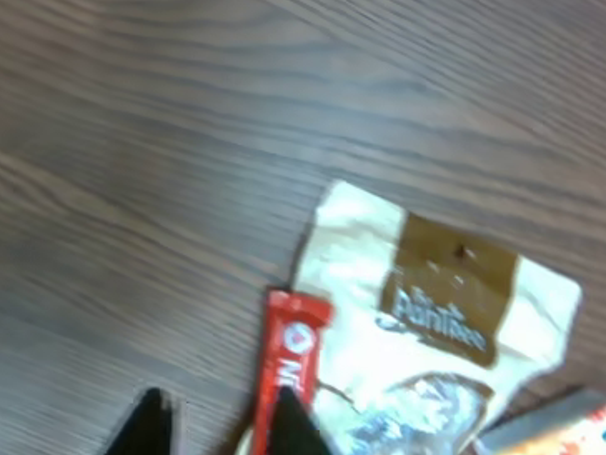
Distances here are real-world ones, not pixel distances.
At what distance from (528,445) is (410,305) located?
0.348 ft

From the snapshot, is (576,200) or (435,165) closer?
(435,165)

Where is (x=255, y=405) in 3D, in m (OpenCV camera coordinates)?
(-0.027, 0.100, 0.305)

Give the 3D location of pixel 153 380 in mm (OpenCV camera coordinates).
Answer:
(-82, 85, 290)

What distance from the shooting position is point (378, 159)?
297mm

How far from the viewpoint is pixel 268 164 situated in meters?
0.284

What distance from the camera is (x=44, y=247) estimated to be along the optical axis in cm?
26.5

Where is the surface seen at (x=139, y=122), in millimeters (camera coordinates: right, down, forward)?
(-83, -53, 265)

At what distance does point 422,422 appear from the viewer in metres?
0.307

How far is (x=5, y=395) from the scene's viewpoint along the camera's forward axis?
27.3cm

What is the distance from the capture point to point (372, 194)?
0.980 ft

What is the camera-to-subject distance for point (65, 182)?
0.262 m

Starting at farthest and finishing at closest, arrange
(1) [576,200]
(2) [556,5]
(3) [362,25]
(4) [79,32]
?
(1) [576,200], (2) [556,5], (3) [362,25], (4) [79,32]

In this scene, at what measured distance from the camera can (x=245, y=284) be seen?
0.292 m

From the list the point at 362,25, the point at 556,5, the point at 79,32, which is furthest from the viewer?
the point at 556,5

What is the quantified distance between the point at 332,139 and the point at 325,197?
0.031 m

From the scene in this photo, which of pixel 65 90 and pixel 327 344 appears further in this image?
pixel 327 344

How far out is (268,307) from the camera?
287mm

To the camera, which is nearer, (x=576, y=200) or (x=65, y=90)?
(x=65, y=90)

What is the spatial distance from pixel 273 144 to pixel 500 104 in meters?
0.123

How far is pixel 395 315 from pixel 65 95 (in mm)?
202

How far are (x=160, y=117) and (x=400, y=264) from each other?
0.146 m
